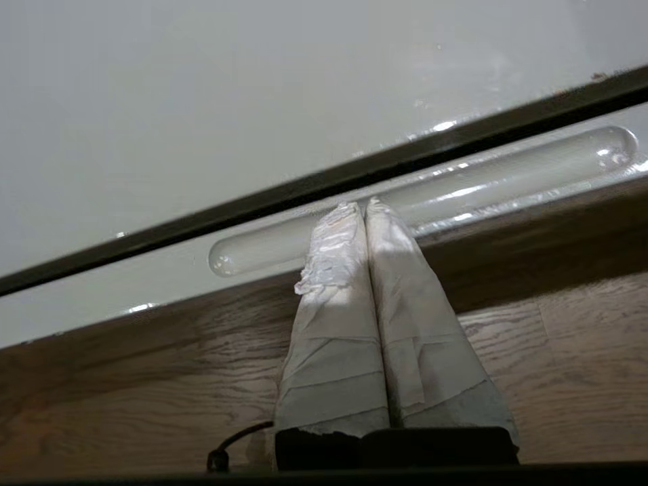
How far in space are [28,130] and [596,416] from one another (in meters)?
0.73

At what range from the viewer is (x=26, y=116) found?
13.8 cm

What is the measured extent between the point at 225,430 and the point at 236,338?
0.16 meters

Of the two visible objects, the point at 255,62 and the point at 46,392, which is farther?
the point at 46,392

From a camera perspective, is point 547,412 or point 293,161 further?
point 547,412

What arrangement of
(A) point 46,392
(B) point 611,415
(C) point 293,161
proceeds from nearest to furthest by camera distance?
(C) point 293,161 < (B) point 611,415 < (A) point 46,392

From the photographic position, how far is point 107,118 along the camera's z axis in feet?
0.43

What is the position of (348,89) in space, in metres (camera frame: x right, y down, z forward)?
(0.007, -0.043, 0.121)

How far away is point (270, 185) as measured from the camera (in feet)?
0.42

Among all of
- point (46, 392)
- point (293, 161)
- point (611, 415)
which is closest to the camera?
point (293, 161)

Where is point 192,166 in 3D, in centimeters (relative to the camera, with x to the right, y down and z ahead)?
(-3.8, -2.2, 12.6)

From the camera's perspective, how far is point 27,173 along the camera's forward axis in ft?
0.45

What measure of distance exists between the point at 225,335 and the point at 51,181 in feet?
2.22

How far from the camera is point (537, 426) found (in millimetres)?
627

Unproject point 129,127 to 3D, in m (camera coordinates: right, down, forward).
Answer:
(-0.058, -0.034, 0.129)

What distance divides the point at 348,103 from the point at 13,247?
121 millimetres

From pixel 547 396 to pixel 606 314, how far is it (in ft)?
0.47

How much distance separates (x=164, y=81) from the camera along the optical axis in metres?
0.13

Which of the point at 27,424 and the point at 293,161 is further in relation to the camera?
the point at 27,424

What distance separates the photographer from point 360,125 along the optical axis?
123mm

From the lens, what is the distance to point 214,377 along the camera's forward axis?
777 millimetres

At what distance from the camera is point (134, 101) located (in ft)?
0.42

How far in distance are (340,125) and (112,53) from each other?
75 mm
